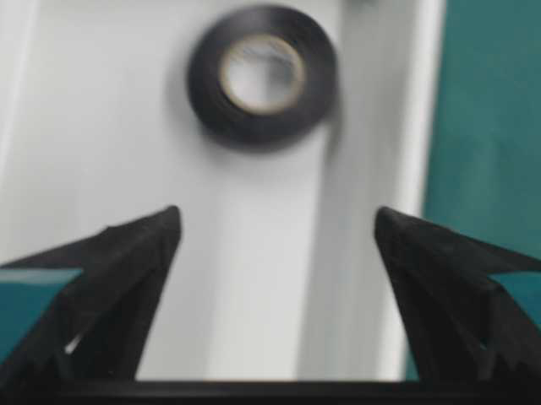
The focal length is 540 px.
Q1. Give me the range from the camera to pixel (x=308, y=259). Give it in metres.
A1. 0.248 m

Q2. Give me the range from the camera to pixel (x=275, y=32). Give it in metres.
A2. 0.247 m

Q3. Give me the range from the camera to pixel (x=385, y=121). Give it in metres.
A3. 0.236 m

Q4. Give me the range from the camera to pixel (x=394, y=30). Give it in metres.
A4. 0.243 m

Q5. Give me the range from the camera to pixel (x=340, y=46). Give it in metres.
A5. 0.261 m

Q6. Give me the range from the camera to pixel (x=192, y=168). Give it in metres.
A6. 0.258 m

